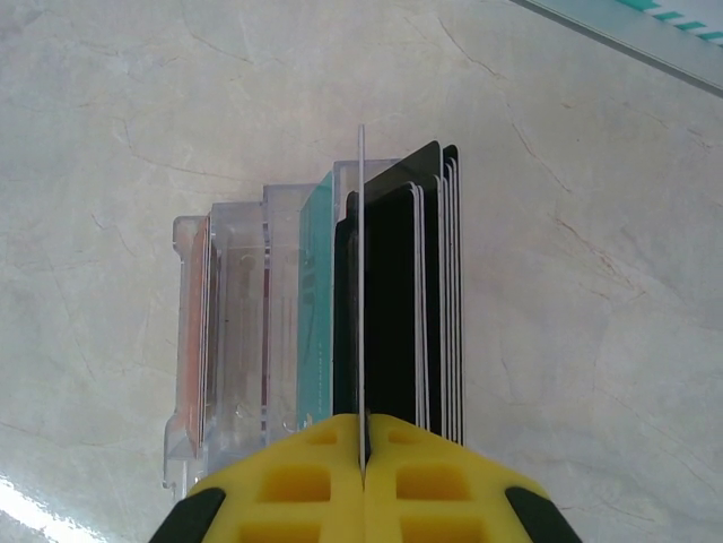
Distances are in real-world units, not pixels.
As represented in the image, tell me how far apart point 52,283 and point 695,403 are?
1.028 feet

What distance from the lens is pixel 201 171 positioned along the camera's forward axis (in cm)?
22.2

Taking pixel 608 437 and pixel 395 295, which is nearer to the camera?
pixel 395 295

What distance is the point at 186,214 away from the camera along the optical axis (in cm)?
22.0

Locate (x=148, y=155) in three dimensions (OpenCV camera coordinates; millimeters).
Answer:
(-105, -59, 223)

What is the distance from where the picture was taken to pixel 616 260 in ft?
0.690

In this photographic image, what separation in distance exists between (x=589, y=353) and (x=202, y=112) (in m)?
0.223

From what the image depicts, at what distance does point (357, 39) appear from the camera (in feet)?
0.739

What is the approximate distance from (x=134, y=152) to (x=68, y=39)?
0.073 m

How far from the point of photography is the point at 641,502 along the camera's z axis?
20.0cm

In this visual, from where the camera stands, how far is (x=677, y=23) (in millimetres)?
229

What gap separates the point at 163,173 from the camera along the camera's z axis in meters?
0.222

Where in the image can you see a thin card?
(362, 283)

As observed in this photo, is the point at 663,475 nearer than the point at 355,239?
No

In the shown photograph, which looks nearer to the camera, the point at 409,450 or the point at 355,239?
the point at 409,450

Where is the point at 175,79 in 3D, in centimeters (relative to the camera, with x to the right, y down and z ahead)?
(-9.3, -9.9, 22.7)

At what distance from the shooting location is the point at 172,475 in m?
0.208

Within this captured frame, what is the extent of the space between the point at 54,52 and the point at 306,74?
134 millimetres
